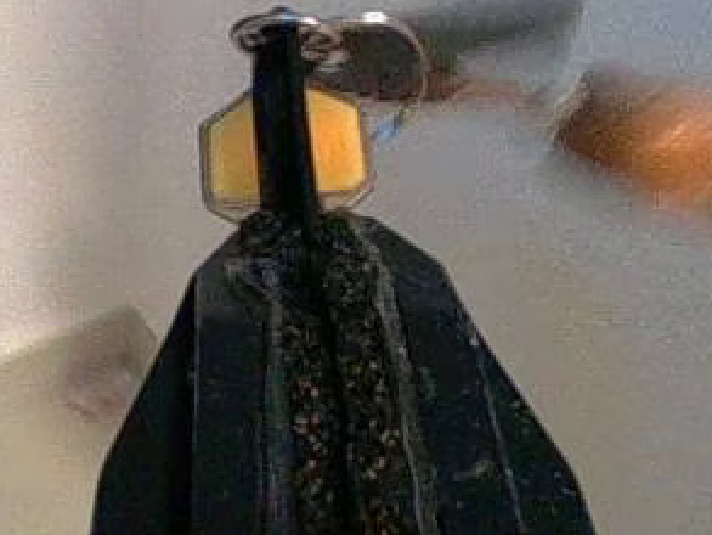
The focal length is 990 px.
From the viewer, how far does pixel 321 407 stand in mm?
78

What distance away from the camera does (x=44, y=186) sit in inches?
34.36

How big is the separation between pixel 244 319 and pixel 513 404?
0.02 metres

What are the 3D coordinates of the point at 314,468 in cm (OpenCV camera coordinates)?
(-0.3, 1.4, 7.4)

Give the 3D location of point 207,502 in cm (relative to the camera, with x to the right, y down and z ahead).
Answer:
(-1.0, 1.6, 7.0)

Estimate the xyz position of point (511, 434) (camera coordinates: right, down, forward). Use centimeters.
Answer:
(1.1, 1.2, 8.0)

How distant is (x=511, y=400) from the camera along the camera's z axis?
8.2 cm

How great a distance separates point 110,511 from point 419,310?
0.102 feet

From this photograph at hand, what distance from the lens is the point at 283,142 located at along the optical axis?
0.11m

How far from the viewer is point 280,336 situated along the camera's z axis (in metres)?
0.08

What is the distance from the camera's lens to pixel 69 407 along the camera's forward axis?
1022 mm

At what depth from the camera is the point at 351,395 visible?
78mm

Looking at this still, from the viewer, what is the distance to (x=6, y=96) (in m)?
0.78

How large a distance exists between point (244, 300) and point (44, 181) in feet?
2.73

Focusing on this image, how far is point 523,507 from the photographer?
0.245ft

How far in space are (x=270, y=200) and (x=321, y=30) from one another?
0.125 feet

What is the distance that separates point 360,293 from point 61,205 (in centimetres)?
86.4
